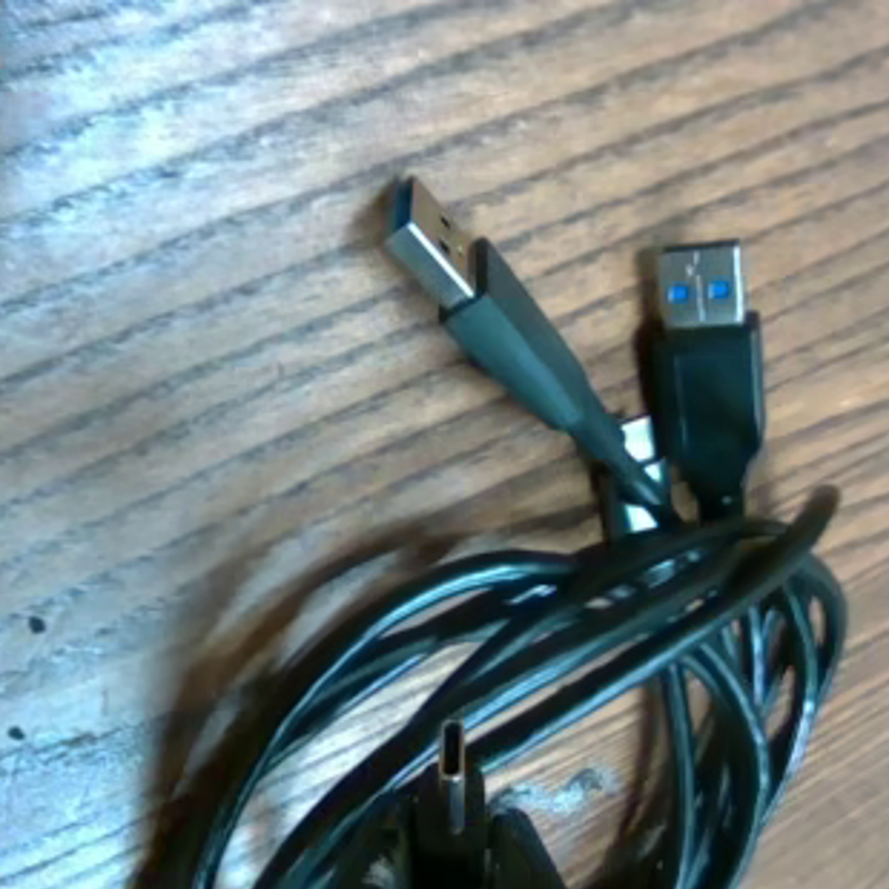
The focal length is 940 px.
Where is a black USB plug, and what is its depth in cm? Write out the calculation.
Pixel: (704, 377)
Endpoints: (697, 246), (711, 518)
Apparent size = √((711 - 697)² + (518 - 246)²) = 272 px
Actual size ≈ 4.6 cm
Distance = focal length · actual size / apparent size = 940 · 4.6 / 272 = 15.9 cm
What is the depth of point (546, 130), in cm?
12.7
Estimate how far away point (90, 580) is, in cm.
11.7
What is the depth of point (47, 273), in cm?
10.2
